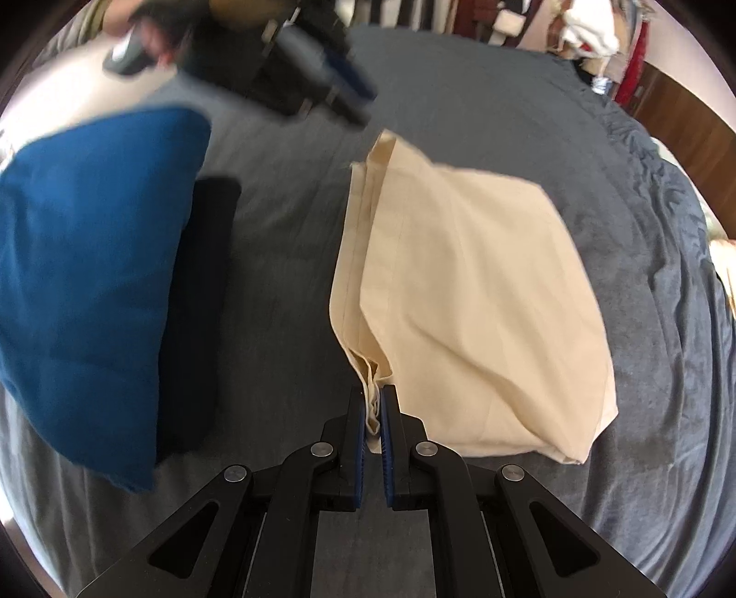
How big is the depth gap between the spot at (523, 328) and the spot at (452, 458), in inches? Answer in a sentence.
The spot at (523, 328) is 3.4 inches farther back.

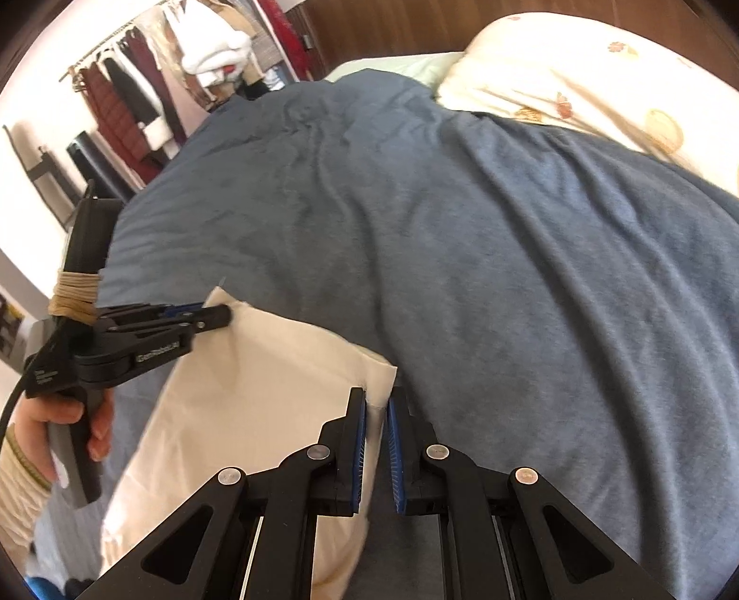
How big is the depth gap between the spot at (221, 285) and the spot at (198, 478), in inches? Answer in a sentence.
The spot at (221, 285) is 4.8 inches farther back.

